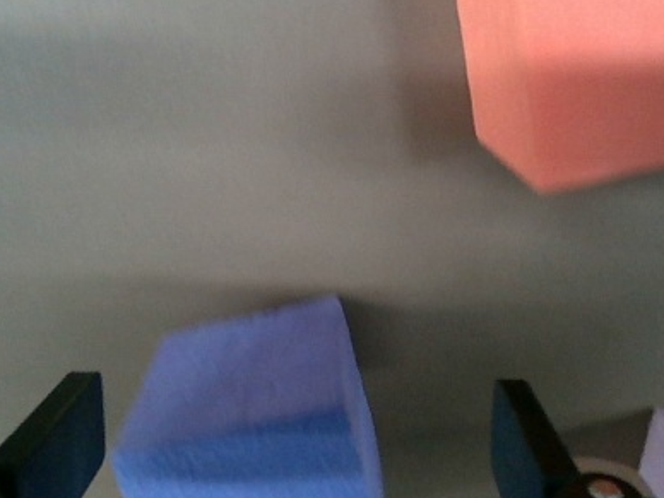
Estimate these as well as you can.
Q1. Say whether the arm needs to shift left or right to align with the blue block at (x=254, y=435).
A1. Left

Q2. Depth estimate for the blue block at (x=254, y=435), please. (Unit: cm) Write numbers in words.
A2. Sixteen centimetres

